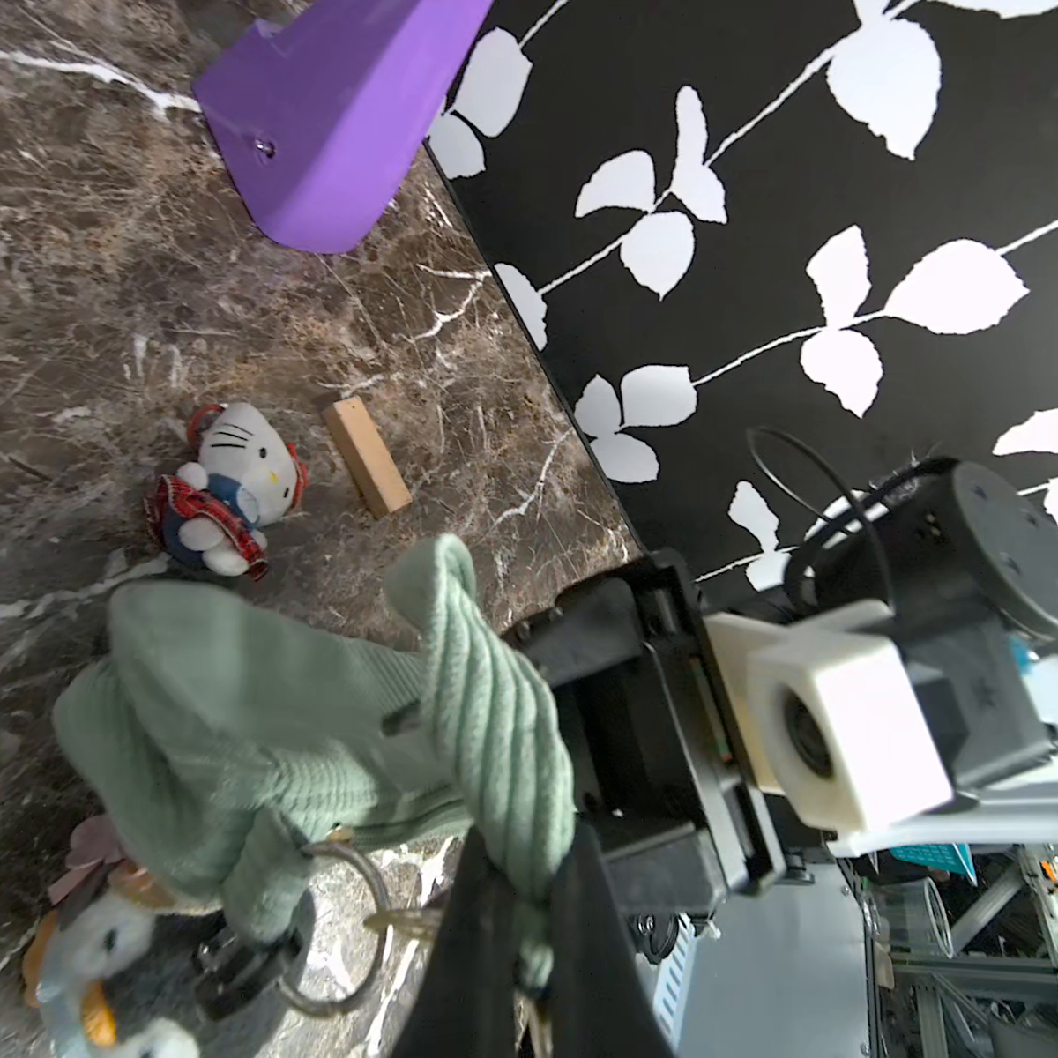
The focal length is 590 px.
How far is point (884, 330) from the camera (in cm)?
58.6
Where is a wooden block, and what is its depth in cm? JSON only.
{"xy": [351, 428], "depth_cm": 38.3}
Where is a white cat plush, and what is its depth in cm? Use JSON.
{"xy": [227, 494], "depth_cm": 28.0}
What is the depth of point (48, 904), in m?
0.216
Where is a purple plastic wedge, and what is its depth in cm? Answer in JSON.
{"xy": [322, 93], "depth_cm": 34.9}
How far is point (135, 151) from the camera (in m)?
0.342
